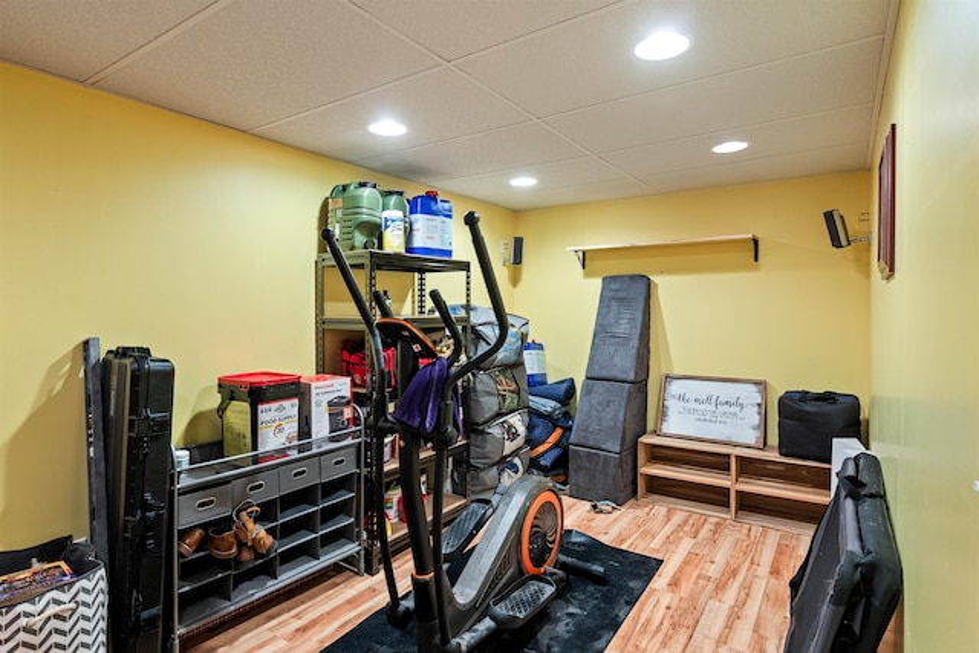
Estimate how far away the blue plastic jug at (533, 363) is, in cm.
458.2
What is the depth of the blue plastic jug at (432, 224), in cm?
319.1
